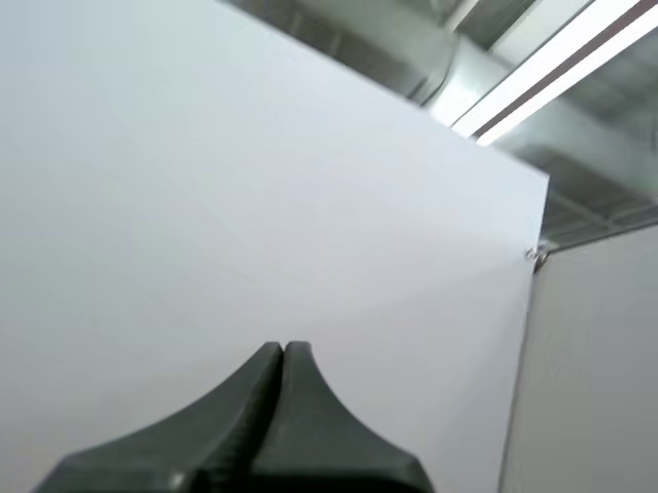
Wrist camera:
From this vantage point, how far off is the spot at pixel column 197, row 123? 532mm.
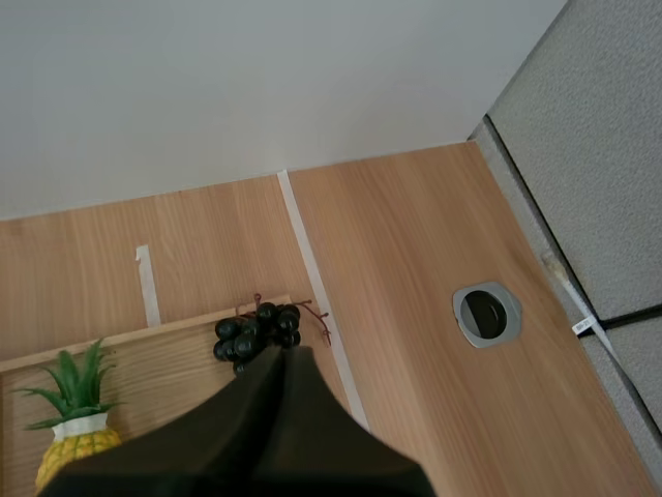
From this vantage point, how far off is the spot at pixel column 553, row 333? 455mm.
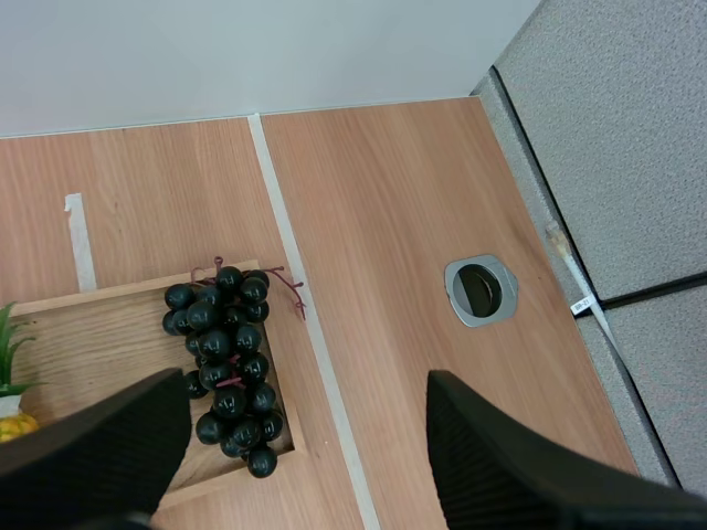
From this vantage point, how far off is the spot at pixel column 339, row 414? 359mm.
